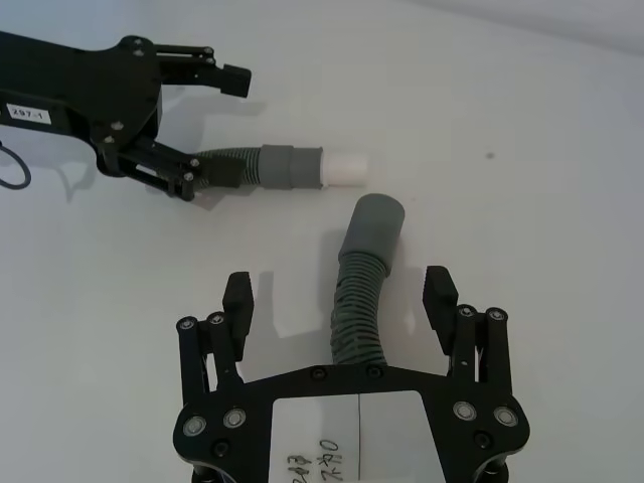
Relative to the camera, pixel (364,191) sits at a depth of 0.23 m.
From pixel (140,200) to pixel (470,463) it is 0.23 m.
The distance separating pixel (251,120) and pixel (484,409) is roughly 0.23 m.
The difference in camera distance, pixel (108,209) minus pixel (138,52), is 0.04 m.
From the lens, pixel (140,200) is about 0.25 m away.
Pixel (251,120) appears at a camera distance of 0.28 m.
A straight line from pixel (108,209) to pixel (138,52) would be 0.10 m long.
